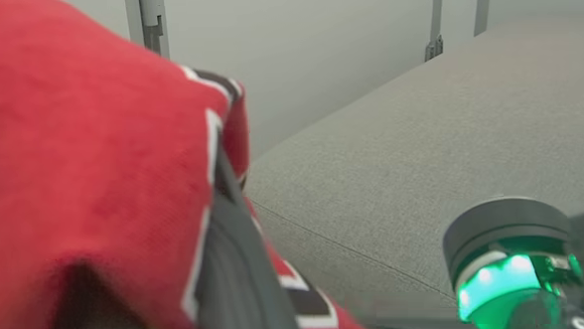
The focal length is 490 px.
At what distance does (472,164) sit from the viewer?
22.89 inches

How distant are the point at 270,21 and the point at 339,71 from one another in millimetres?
322

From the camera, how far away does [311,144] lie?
660mm

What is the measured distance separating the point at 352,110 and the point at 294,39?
1.250 feet

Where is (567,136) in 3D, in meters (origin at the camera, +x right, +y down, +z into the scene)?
(0.313, -0.036, 0.632)

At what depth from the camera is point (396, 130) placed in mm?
664

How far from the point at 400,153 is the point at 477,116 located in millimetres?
142

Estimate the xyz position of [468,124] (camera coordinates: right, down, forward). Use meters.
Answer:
(0.218, -0.053, 0.667)

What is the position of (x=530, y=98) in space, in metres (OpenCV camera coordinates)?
(0.324, -0.094, 0.737)

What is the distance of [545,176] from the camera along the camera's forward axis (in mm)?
557

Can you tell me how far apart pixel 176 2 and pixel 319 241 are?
1.554ft

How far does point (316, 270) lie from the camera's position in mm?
519

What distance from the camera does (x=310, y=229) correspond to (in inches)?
21.20

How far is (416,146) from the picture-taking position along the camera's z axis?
2.043 ft

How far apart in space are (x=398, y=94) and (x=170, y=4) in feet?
1.272

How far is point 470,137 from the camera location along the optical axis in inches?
25.12

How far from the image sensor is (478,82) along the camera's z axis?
0.796 m

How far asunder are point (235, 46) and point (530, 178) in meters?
0.555
